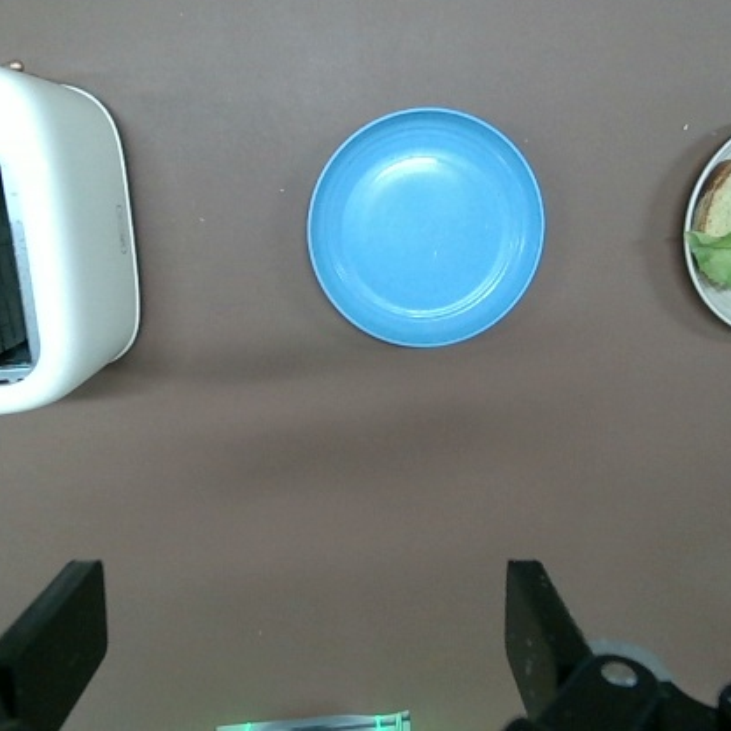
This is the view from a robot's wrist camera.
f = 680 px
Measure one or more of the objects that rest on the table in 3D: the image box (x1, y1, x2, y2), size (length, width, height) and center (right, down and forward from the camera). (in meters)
blue plate: [307, 109, 545, 347], [0.194, 0.193, 0.019], [0.052, -0.116, 0.576] m

